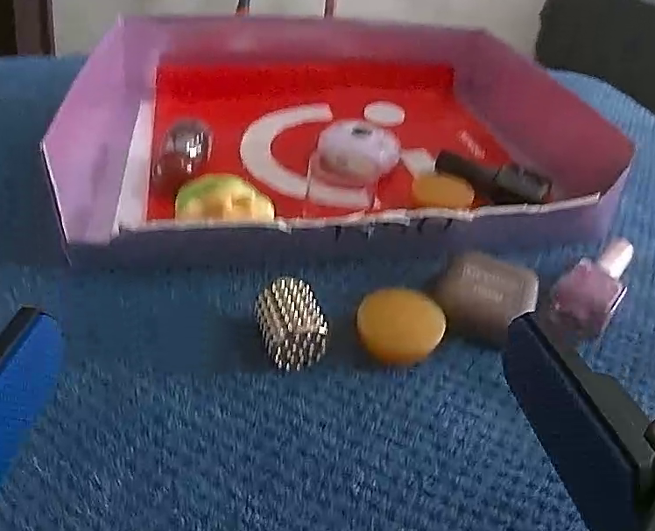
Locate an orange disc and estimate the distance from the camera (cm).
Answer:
(400, 325), 22.4 cm

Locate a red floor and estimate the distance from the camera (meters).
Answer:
[211,99], 0.402 meters

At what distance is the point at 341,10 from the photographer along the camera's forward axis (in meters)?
1.347

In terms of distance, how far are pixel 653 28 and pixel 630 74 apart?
14.8 centimetres

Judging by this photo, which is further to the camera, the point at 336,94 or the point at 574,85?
the point at 574,85

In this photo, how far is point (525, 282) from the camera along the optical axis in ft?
0.822

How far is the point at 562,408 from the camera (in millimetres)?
89

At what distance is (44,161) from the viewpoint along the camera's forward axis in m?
0.206

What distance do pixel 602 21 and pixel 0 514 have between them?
1.602 m

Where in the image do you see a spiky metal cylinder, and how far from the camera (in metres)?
(291, 325), 0.212 metres

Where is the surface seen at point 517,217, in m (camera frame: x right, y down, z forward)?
(0.098, -0.022, 0.266)

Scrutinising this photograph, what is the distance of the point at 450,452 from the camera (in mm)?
196

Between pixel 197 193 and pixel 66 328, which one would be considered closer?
pixel 66 328

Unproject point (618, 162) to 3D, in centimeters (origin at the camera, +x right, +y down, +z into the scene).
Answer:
(17.7, -5.4, 28.9)

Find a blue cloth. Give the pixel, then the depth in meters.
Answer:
(250, 522), 0.167 meters

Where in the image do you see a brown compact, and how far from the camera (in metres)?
(486, 295), 0.241 metres

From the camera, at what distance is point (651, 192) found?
37.1 centimetres

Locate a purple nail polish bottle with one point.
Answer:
(591, 296)

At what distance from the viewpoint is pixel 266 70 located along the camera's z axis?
40.3 centimetres

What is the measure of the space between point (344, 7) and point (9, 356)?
144.7 centimetres

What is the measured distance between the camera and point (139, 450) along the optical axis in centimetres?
18.0

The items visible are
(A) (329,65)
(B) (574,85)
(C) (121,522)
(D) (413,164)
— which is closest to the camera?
(C) (121,522)

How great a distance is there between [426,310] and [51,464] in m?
0.162
